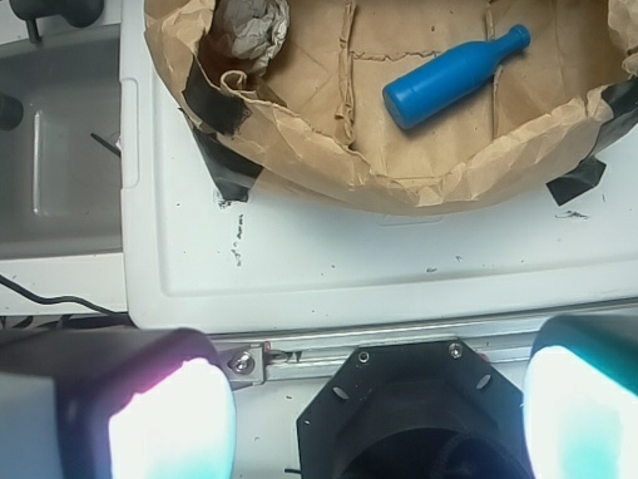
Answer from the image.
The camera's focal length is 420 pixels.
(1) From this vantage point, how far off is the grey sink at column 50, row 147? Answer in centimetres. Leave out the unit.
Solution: 31.1
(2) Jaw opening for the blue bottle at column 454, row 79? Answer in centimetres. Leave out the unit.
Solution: 3.3
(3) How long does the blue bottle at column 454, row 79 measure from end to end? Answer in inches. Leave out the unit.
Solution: 4.5
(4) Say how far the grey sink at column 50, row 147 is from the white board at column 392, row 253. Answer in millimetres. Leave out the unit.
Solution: 279
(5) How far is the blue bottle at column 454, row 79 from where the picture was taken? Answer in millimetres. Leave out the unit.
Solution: 274
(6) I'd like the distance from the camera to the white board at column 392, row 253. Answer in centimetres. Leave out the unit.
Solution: 29.0
